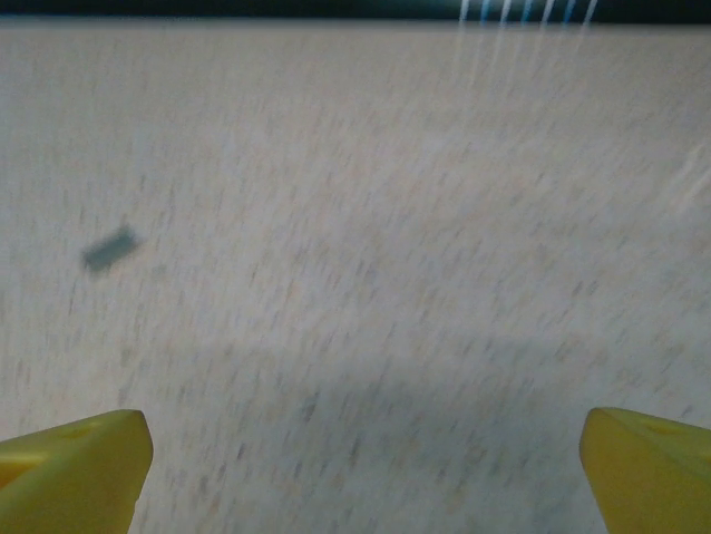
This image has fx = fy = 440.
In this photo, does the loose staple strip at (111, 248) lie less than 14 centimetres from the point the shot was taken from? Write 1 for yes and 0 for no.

0

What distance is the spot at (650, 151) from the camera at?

~25.9 centimetres

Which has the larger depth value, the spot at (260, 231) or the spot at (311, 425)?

The spot at (260, 231)

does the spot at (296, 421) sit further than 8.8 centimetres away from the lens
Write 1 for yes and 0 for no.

1

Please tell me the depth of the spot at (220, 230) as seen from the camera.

~22.6 centimetres

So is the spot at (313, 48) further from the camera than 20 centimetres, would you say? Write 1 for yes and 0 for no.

1

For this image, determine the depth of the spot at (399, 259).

~21.1 centimetres

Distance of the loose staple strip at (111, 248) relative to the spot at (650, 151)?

~30.8 centimetres

